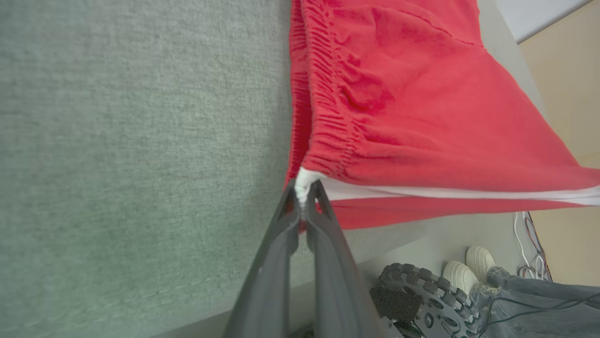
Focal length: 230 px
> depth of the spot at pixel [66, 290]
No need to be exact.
About 77 mm from the camera.
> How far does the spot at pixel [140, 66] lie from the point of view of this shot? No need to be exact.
I'd say 92 mm.
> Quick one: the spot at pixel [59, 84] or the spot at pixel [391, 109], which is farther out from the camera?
The more distant is the spot at pixel [391, 109].
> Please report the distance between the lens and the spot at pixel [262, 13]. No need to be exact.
I'd say 123 mm.
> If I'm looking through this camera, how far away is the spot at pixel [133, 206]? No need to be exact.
89 mm, roughly.
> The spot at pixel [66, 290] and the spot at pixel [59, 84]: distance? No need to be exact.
Approximately 76 mm.
